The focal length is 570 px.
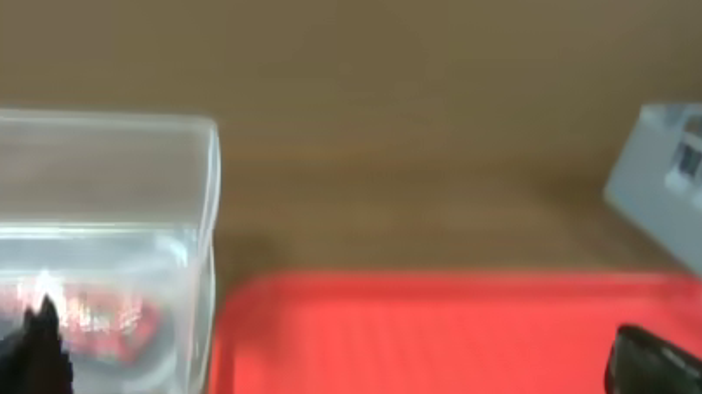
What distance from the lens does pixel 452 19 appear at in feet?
1.972

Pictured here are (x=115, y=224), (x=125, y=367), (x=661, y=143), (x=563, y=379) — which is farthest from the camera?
(x=661, y=143)

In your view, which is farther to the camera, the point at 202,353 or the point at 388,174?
the point at 388,174

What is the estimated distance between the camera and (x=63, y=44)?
0.535 m

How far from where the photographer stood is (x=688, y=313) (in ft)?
1.483

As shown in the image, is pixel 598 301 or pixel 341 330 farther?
pixel 598 301

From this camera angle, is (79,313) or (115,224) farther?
(115,224)

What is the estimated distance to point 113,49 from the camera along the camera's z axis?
54.8 cm

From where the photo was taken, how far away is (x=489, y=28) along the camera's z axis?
24.22 inches

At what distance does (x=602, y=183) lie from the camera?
0.634m

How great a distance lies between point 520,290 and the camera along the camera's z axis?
0.444 m

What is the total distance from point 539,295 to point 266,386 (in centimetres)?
22.4

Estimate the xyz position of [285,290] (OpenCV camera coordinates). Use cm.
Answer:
(-4.7, 6.6, 40.8)

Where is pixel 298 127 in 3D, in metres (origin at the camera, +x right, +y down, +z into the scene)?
(-0.060, -0.079, 0.633)

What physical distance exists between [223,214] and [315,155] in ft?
0.492

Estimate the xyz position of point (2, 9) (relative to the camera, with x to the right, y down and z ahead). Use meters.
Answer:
(-0.328, -0.176, 0.507)

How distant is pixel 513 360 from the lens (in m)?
0.389

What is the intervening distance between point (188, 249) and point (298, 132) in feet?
0.764

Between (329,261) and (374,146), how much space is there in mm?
226

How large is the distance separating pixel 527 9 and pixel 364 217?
1.000 ft

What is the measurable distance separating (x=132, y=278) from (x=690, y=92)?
693 millimetres

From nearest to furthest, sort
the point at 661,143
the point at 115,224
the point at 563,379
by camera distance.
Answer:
the point at 563,379
the point at 115,224
the point at 661,143

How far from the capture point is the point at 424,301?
16.88 inches
